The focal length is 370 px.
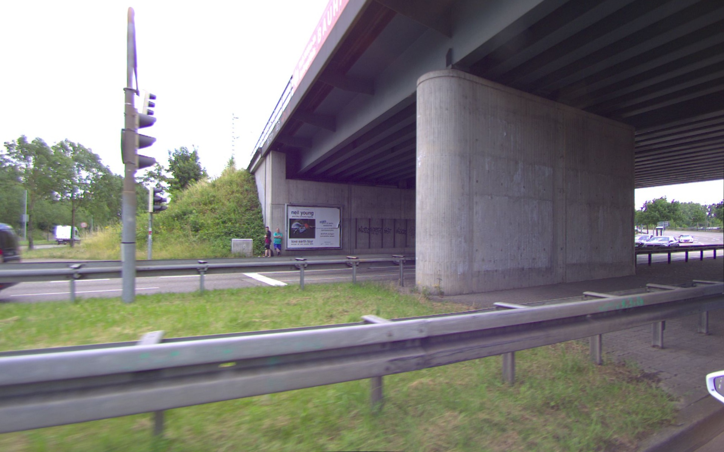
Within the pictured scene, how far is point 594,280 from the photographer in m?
10.1

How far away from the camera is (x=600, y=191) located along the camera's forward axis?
11157mm

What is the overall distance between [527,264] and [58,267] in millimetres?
9821

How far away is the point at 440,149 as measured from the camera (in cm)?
805

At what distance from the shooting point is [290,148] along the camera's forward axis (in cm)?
2430

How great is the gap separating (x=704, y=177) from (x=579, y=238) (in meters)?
23.1

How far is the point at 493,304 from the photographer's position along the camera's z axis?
6.65 m

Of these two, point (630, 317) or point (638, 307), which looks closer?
point (630, 317)

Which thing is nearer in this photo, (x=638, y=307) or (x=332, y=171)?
(x=638, y=307)

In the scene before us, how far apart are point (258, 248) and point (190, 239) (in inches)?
152

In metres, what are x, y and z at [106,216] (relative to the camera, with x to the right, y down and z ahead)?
(-37.59, -1.68, 54.12)

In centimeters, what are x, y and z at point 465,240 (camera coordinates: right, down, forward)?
(222, 26, 822)

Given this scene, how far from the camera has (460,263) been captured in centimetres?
813

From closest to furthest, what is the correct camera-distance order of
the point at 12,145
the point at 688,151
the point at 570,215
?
the point at 570,215 < the point at 688,151 < the point at 12,145

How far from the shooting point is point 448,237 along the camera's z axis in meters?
8.06

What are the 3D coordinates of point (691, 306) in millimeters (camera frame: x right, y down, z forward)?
(3706, 851, 4209)

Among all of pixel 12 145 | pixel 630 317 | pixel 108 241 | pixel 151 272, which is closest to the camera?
pixel 630 317

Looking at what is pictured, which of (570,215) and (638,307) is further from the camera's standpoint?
(570,215)

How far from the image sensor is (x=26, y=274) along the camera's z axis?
6.17m

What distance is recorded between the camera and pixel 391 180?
93.4 ft

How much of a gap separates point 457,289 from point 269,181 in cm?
1682

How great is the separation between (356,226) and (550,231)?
53.9ft

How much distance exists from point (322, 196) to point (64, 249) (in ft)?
54.8
